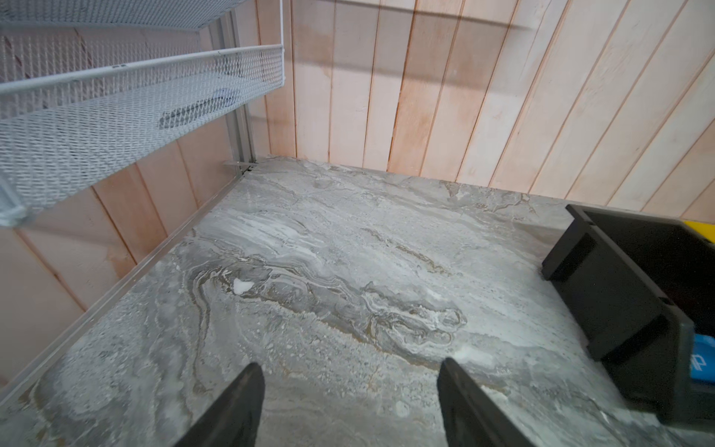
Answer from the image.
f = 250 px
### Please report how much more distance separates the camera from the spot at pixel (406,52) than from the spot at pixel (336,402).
8.3 inches

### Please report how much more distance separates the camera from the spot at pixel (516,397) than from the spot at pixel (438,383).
4.1 inches

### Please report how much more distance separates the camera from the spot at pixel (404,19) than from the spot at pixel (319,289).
4.4 inches

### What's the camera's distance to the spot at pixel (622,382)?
8.2 inches

